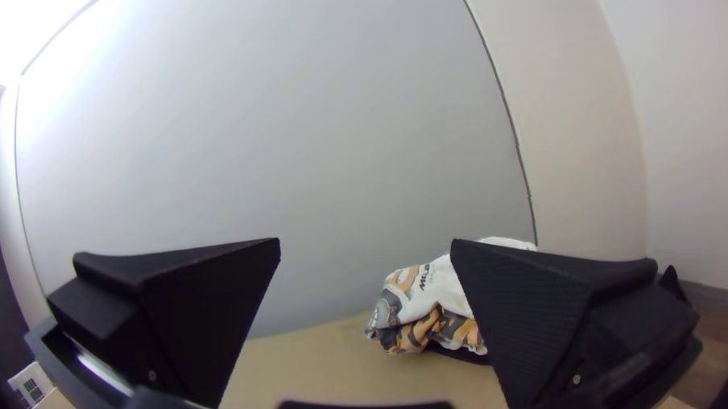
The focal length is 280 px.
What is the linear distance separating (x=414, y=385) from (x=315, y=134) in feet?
1.76

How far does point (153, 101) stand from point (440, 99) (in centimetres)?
75.4

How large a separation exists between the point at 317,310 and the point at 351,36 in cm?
68.2

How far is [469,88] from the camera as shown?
0.66 metres

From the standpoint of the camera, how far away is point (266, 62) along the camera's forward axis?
56.9 cm

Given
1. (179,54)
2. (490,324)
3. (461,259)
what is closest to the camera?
(490,324)

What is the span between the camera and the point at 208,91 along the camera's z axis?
552 mm

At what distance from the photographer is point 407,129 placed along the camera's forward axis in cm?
64.0

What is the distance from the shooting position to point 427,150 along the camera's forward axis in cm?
65.3

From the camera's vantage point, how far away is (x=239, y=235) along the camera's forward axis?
1.969 feet

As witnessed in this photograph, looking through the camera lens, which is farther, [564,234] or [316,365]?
[564,234]

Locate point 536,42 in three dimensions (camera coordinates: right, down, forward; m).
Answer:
(0.565, -0.510, 0.652)

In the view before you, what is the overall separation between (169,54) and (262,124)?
35.8 centimetres

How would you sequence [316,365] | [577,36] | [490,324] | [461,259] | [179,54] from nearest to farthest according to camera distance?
[490,324] < [461,259] < [316,365] < [179,54] < [577,36]

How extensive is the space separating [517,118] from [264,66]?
698 mm

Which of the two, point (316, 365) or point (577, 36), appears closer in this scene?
point (316, 365)

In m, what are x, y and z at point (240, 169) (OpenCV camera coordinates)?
(-0.284, -0.075, 0.587)

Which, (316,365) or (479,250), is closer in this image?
(479,250)

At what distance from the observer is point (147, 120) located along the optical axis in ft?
1.74

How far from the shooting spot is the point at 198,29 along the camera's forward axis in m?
0.52

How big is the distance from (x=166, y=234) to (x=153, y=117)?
300 mm

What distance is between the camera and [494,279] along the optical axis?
0.08 metres

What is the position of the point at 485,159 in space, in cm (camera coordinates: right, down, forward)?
(32.4, -11.6, 68.2)
